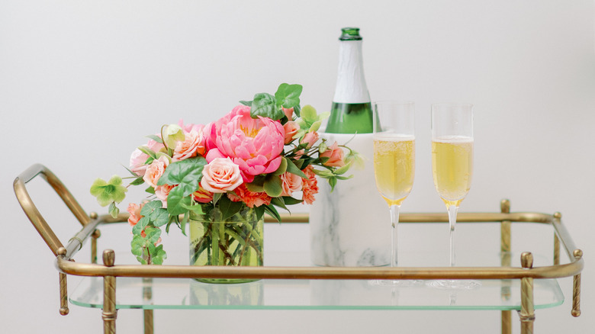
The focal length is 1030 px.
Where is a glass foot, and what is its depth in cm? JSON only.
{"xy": [454, 284], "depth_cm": 130.0}
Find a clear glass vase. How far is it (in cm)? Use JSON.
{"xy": [226, 242], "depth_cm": 129.4}
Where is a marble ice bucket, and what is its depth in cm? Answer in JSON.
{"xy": [351, 215], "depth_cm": 134.3}
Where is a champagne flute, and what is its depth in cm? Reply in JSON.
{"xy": [452, 167], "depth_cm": 127.0}
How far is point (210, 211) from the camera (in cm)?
128.0
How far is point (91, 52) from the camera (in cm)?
163.5
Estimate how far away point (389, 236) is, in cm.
136.2
